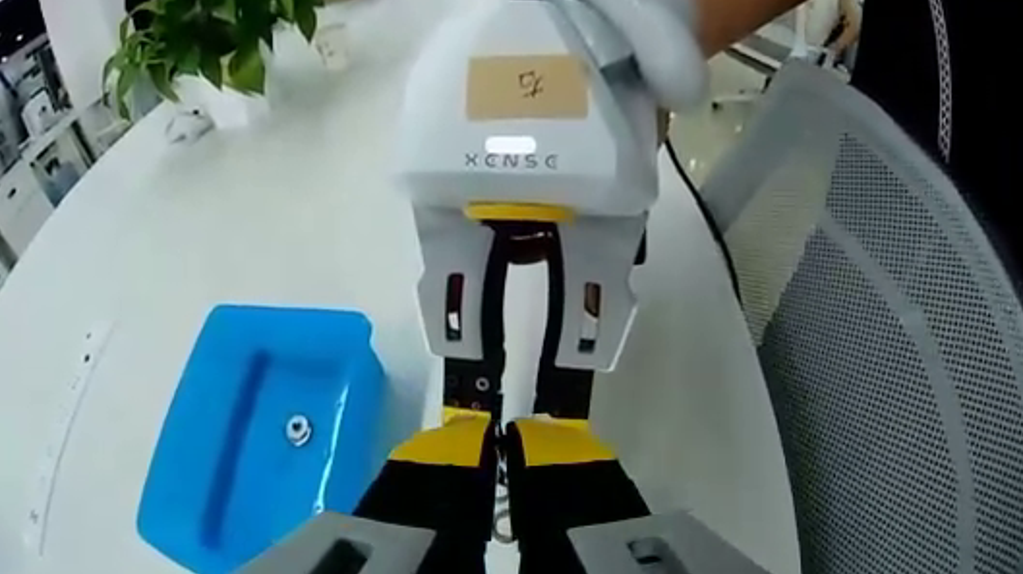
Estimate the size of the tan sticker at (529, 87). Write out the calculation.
Real span ≈ 2.6 cm
Edges: (466, 89), (586, 86)
Apparent span = √((586 - 466)² + (89 - 86)²) = 120 px
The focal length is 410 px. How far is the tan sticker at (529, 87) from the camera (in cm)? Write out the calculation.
Distance from the camera = focal length × real span / apparent span = 410 × 2.6 / 120 = 8.9 cm
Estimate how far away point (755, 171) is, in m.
0.293
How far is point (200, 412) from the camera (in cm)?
18.5
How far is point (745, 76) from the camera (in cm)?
235.4
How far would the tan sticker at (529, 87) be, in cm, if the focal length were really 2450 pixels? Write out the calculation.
Distance from the camera = focal length × real span / apparent span = 2450 × 2.6 / 120 = 53.1 cm
